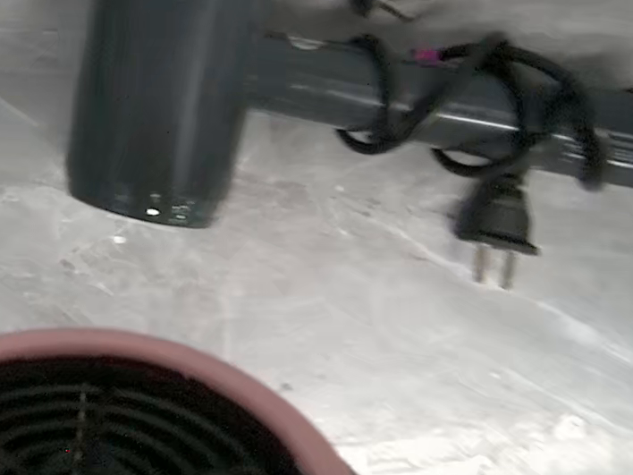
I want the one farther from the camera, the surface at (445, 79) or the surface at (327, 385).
The surface at (327, 385)

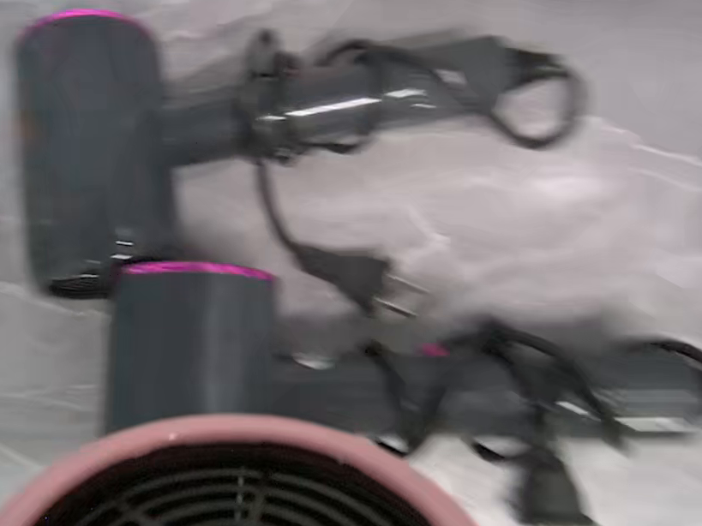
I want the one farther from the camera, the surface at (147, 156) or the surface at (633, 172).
The surface at (633, 172)

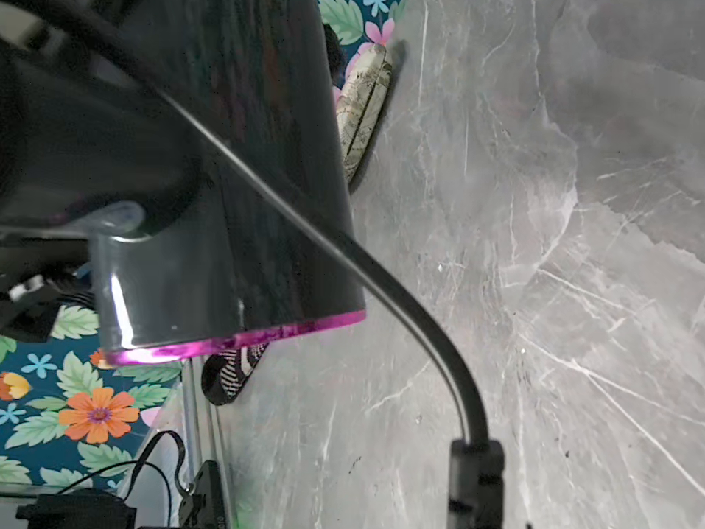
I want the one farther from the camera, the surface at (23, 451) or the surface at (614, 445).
The surface at (23, 451)

